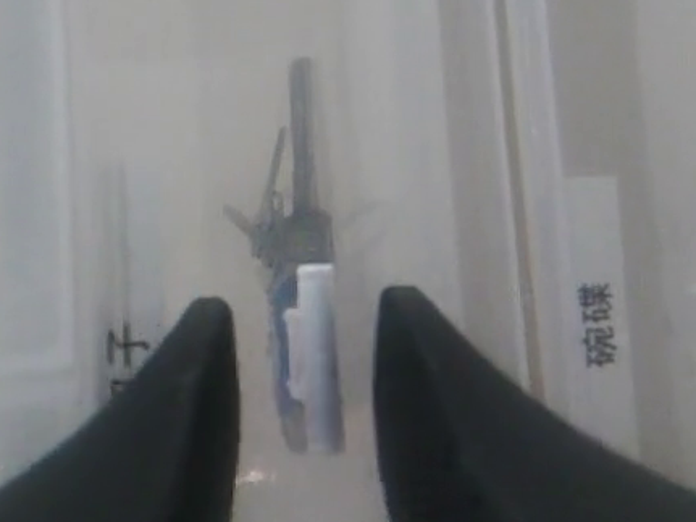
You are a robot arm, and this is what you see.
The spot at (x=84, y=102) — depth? about 6.1 inches
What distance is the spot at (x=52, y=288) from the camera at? about 6.0 inches
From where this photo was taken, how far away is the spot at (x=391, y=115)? about 6.9 inches
